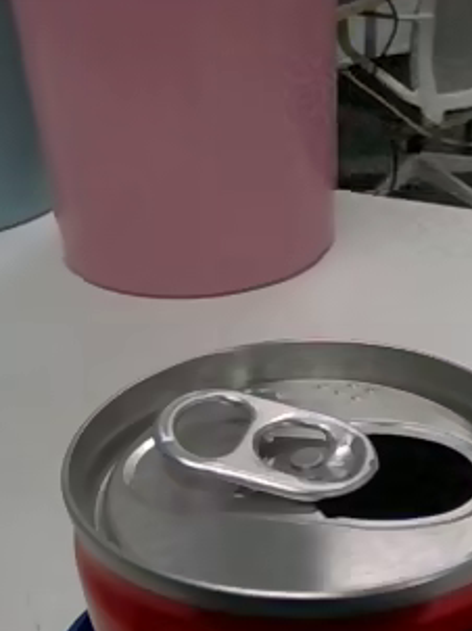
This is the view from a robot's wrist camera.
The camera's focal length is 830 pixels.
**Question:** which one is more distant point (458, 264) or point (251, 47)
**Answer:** Point (458, 264)

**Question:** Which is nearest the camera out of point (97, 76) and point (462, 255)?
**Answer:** Point (97, 76)

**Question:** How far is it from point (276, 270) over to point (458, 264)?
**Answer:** About 9.5 centimeters

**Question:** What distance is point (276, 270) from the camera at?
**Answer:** About 40.4 centimeters

